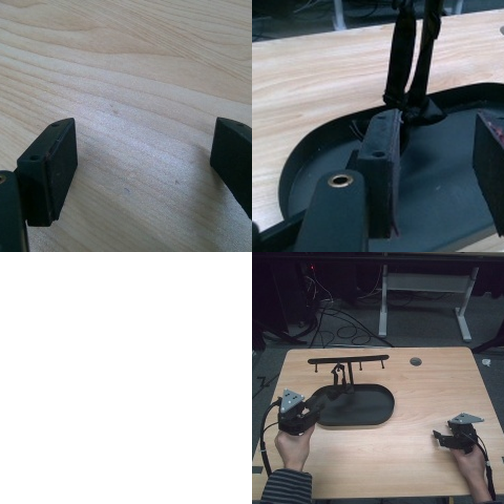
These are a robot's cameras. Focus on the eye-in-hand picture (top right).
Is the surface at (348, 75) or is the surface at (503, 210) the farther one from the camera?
The surface at (348, 75).
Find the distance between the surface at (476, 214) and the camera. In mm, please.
About 256 millimetres.
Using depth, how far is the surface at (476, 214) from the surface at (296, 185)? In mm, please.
About 166 millimetres.
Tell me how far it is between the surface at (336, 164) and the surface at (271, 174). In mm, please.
About 61 millimetres.
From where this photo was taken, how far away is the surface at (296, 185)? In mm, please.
About 281 millimetres.
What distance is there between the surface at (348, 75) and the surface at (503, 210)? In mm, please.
About 341 millimetres.
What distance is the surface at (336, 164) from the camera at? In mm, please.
About 296 millimetres.
